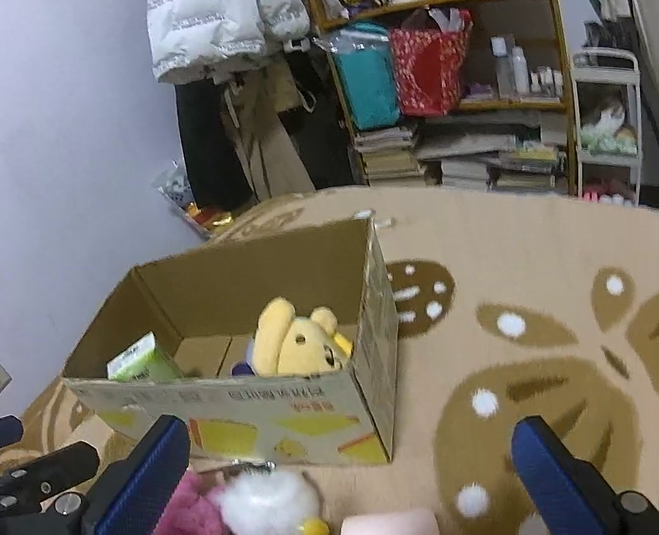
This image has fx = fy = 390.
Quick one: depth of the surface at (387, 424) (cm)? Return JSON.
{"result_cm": 25}

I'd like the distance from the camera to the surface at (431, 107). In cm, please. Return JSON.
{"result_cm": 100}

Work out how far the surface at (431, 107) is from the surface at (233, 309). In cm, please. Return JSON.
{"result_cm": 88}

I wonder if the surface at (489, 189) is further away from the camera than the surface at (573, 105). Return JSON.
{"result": true}

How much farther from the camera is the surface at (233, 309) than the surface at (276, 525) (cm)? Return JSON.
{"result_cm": 18}

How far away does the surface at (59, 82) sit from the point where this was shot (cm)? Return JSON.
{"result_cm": 94}

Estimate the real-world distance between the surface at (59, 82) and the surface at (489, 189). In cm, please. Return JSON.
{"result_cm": 142}

